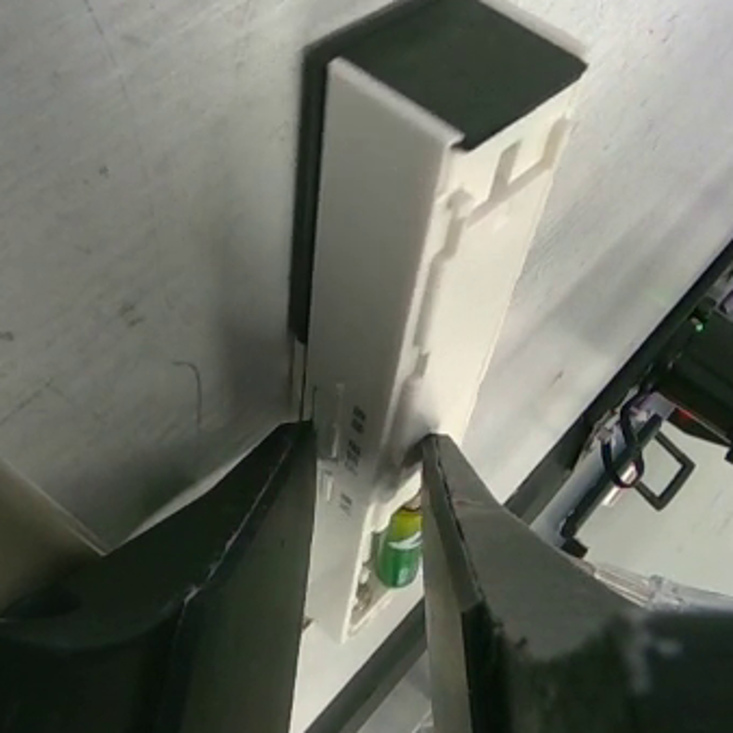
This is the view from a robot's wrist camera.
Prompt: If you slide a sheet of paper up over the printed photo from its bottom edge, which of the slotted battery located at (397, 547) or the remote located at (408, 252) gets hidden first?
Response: The slotted battery.

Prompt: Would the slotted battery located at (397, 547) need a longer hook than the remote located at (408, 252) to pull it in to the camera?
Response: Yes.

